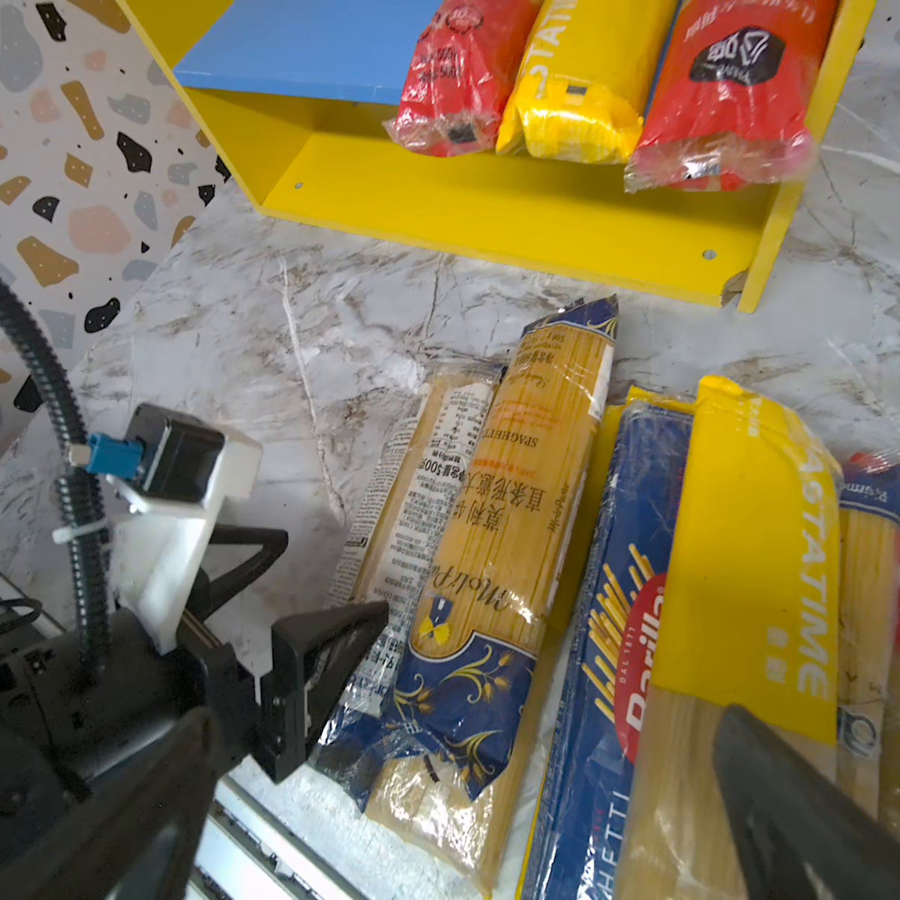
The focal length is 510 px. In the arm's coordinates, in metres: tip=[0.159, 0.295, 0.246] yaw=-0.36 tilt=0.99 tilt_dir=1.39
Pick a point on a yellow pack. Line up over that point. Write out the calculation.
Yellow pack: at (751, 592)
Where the gripper would land: (558, 733)
Offset right in the image ≈ 0.094 m
Offset up in the image ≈ 0.051 m
Image right, in the arm's axes = (cos(yaw), sin(yaw)) = (cos(-0.36), sin(-0.36)) = (0.936, -0.352)
Image up, in the arm's axes = (-sin(yaw), cos(yaw)) = (0.352, 0.936)
Move = offset right × image right + offset up × image up = 0.094 × (0.936, -0.352) + 0.051 × (0.352, 0.936) = (0.106, 0.015) m
Target = tip + move = (0.159, 0.295) + (0.106, 0.015) = (0.265, 0.310) m
Distance to move = √(0.106² + 0.015²) = 0.107 m
Lined up before the move (within 0.02 m)? 0.107 ≥ 0.02, so no
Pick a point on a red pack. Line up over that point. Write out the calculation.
Red pack: at (472, 42)
Where the gripper would land: (558, 733)
Offset right in the image ≈ -0.003 m
Offset up in the image ≈ 0.304 m
Image right, in the arm's axes = (cos(yaw), sin(yaw)) = (cos(-0.36), sin(-0.36)) = (0.936, -0.352)
Image up, in the arm's axes = (-sin(yaw), cos(yaw)) = (0.352, 0.936)
Move = offset right × image right + offset up × image up = -0.003 × (0.936, -0.352) + 0.304 × (0.352, 0.936) = (0.104, 0.286) m
Target = tip + move = (0.159, 0.295) + (0.104, 0.286) = (0.263, 0.581) m
Distance to move = √(0.104² + 0.286²) = 0.304 m
Lined up before the move (within 0.02 m)? 0.304 ≥ 0.02, so no
